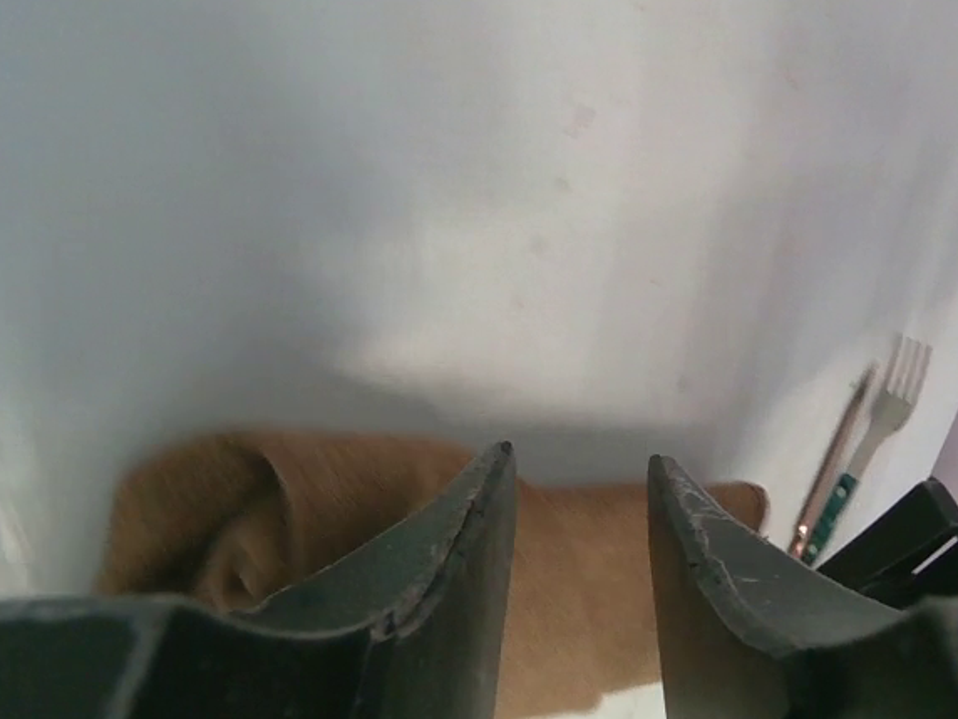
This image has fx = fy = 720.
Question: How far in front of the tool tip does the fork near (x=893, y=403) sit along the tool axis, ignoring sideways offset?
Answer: 20.5 cm forward.

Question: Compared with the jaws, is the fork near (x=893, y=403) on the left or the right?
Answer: That's right.

